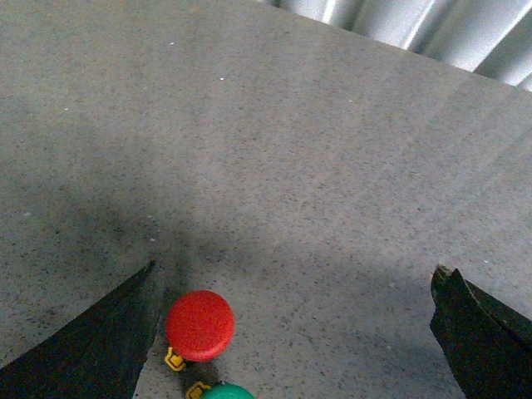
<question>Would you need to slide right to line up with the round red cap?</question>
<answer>No.</answer>
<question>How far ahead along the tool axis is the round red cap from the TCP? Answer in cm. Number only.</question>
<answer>4.8</answer>
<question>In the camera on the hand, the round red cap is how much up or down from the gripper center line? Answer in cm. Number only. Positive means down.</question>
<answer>7.8</answer>
